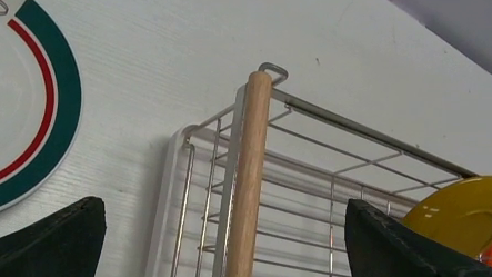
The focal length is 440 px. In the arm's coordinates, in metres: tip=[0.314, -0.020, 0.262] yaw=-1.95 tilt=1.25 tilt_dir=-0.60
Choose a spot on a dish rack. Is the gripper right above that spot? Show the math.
Dish rack: at (335, 210)
Going straight down, the gripper lands at: (63, 255)
Offset right in the image: about 0.291 m
Offset up in the image: about 0.066 m
Image right, in the arm's axes = (cos(yaw), sin(yaw)) = (cos(-1.95), sin(-1.95)) = (-0.370, -0.929)
Image up, in the arm's axes = (-sin(yaw), cos(yaw)) = (0.929, -0.370)
Move = offset right * image right + offset up * image up = 0.291 * (-0.370, -0.929) + 0.066 * (0.929, -0.370) = (-0.046, -0.295) m
Goal = tip + move = (0.314, -0.020) + (-0.046, -0.295) = (0.268, -0.315) m
Length of the move = sqrt((-0.046)^2 + (-0.295)^2) = 0.299 m
Lined up (within 0.02 m)? 0.299 >= 0.02, so no
